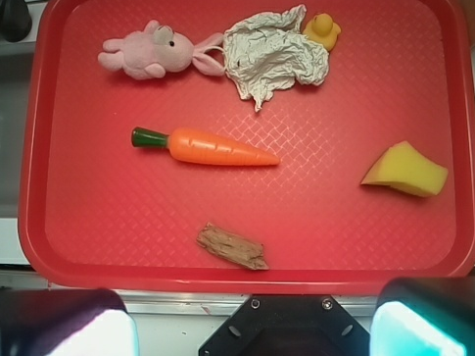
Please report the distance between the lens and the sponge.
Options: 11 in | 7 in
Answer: 11 in
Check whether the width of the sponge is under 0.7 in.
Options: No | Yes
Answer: No
